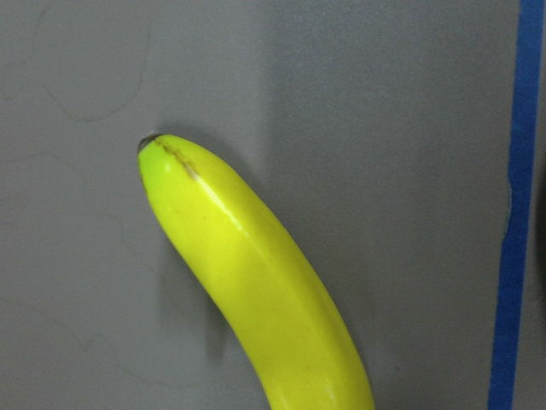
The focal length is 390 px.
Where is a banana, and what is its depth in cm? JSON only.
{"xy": [249, 264], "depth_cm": 14.8}
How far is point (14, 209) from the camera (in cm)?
20.1
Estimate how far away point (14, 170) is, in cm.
20.0
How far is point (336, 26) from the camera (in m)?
0.177
